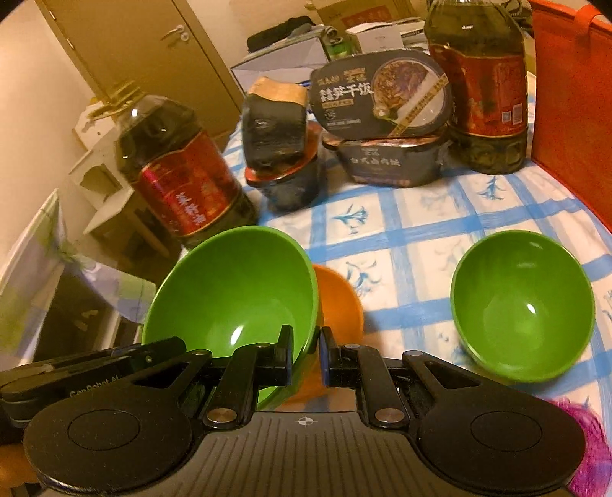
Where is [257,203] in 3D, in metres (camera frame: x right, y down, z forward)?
(-0.093, -0.118, 0.548)

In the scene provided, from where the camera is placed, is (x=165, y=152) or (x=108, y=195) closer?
(x=165, y=152)

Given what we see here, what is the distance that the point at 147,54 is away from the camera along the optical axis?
113.3 cm

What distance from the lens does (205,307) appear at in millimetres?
215

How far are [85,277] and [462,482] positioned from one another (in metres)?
0.90

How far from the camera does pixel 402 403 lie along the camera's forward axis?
61 mm

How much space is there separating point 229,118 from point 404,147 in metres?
1.58

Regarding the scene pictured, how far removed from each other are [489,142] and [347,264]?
29.0 cm

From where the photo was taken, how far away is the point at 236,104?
152.0cm

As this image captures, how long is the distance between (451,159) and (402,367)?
45.6 centimetres

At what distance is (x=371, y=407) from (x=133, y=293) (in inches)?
34.84

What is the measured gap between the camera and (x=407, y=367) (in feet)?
0.27

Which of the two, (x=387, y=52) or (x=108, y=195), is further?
(x=108, y=195)

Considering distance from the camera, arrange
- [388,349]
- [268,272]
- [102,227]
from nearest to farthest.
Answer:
1. [268,272]
2. [388,349]
3. [102,227]

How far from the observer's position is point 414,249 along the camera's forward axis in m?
0.35

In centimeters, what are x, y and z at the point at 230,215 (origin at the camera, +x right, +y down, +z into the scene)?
(-12.4, -8.2, 46.2)

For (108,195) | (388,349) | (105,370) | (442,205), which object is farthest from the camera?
(108,195)

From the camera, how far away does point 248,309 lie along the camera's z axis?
22.0cm

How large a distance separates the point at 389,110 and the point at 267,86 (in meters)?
0.20

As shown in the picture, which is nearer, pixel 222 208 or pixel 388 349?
pixel 388 349

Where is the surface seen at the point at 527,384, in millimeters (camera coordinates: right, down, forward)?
(212, 115, 194)

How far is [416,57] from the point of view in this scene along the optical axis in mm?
282

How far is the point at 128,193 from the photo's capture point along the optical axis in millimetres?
1235
